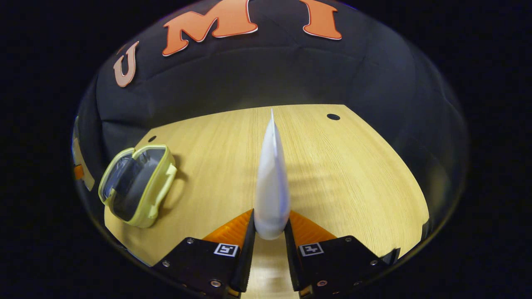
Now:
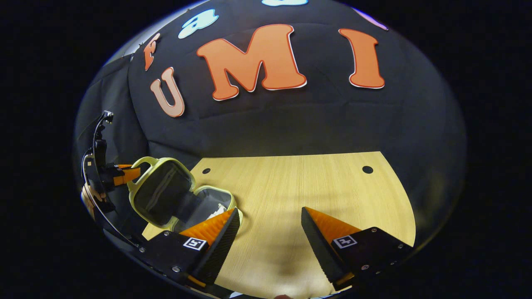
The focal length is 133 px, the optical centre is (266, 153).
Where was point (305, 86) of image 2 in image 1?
[256, 32]
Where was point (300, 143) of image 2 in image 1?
[252, 92]
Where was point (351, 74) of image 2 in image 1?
[305, 25]
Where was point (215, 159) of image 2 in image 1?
[163, 126]
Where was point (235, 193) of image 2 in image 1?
[179, 153]
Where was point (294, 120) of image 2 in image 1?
[243, 65]
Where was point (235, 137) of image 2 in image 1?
[181, 93]
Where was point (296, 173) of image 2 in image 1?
[248, 123]
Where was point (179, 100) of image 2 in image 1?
[132, 67]
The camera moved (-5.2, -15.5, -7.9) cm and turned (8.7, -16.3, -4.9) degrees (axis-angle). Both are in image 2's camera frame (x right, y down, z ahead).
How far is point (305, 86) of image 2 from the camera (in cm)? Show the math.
Match in image 1: (256, 32)
Lens distortion: too large to triangulate
Estimated depth: about 40.2 cm
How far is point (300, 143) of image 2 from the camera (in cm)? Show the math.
Match in image 1: (252, 92)
Lens distortion: too large to triangulate
Estimated depth: about 61.5 cm
